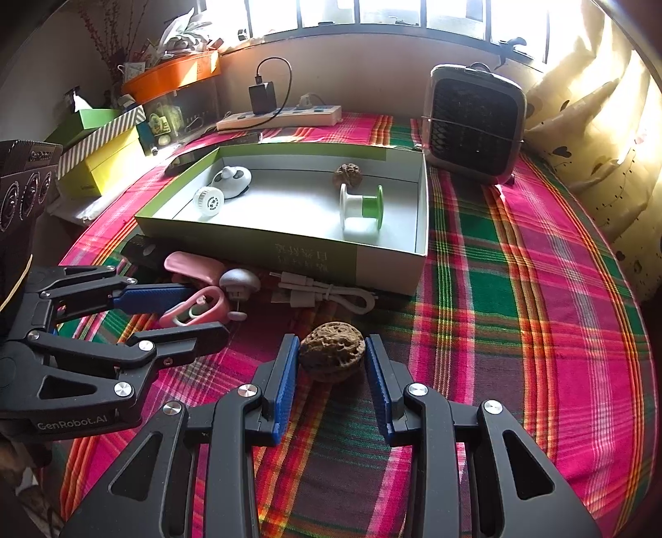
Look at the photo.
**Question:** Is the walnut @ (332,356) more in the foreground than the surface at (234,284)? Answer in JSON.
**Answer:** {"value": true}

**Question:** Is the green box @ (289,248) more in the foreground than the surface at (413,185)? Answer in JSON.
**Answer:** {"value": true}

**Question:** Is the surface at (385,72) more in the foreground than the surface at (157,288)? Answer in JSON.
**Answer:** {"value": false}

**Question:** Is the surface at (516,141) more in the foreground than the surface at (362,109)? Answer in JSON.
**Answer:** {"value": true}

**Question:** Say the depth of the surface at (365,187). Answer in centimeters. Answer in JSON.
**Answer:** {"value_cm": 23.3}

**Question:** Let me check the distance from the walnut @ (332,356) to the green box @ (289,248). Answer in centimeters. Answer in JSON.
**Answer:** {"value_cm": 7.1}

